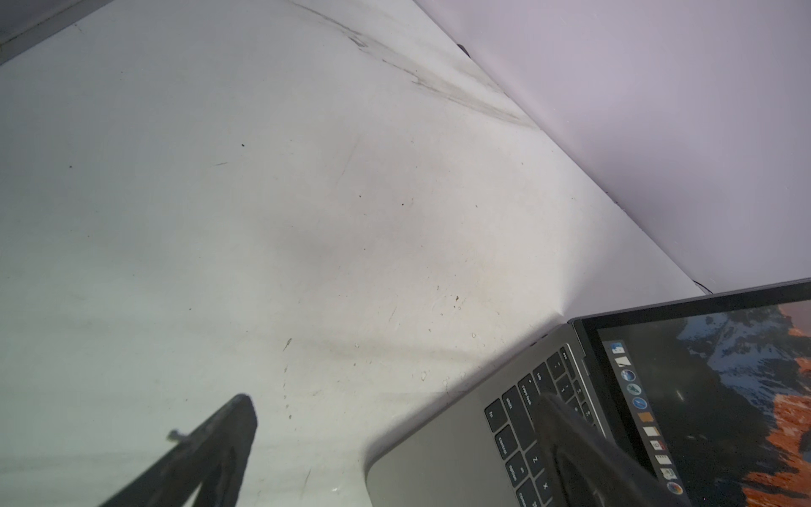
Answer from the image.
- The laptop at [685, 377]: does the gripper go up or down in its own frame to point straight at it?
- down
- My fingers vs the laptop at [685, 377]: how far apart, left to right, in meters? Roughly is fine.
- 0.22 m right
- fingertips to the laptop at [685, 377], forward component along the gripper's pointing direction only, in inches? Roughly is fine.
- 4 in
